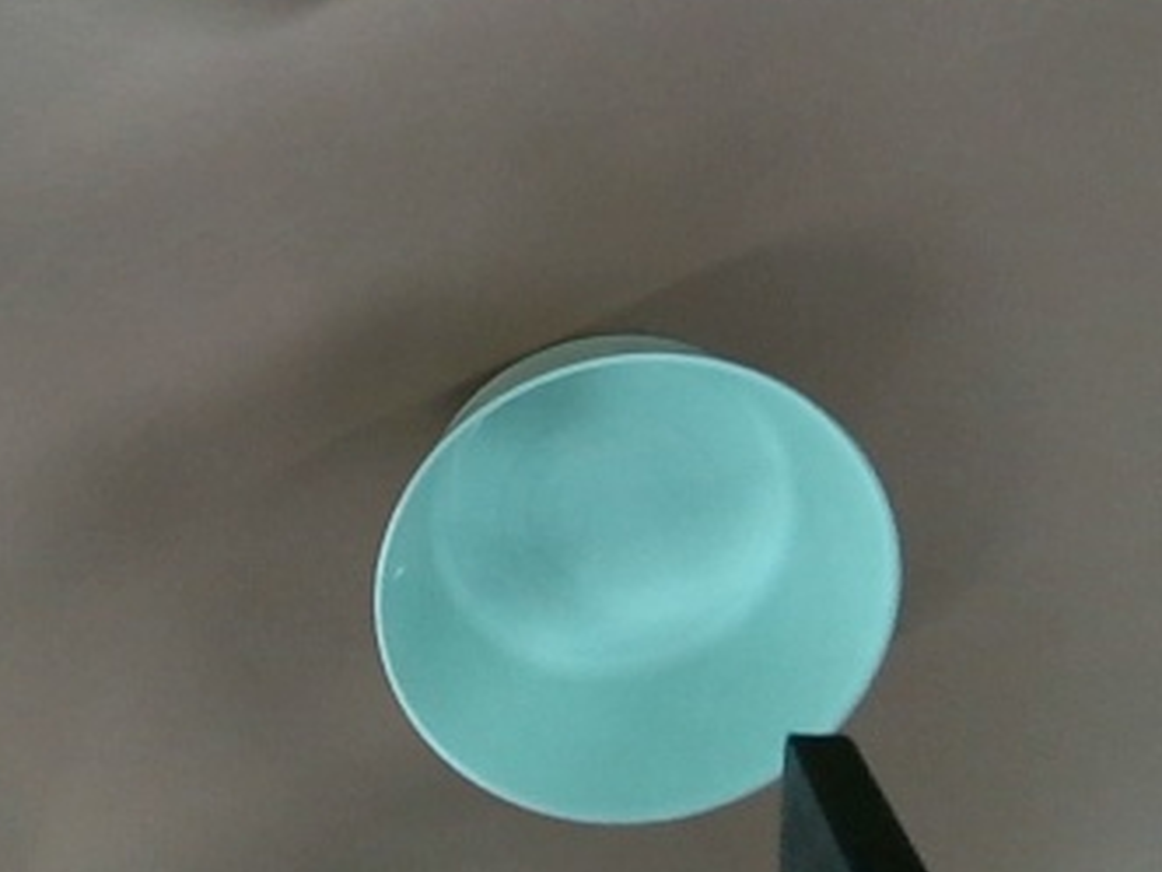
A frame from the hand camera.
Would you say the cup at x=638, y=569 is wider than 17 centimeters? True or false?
false

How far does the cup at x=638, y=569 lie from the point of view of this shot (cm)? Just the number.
34.7

